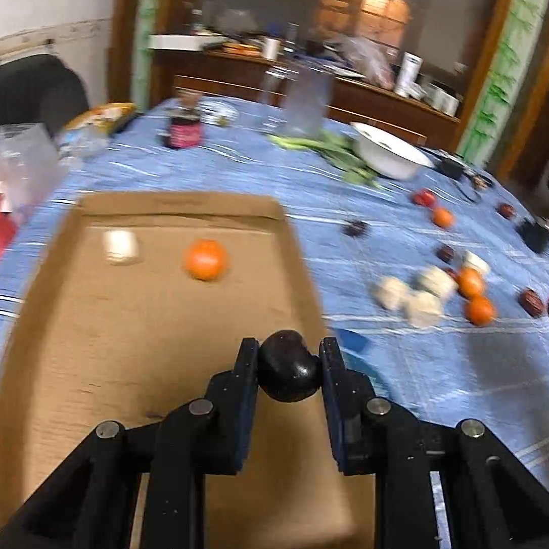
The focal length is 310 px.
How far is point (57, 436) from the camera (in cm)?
12.8
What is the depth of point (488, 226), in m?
0.477
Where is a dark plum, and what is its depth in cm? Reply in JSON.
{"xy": [289, 373], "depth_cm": 10.3}
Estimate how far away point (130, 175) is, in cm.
32.6
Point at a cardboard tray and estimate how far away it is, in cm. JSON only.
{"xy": [140, 330], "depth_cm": 20.0}
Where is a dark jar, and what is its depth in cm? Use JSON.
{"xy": [185, 128], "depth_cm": 40.3}
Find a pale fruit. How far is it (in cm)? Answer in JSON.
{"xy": [121, 246], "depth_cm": 22.9}
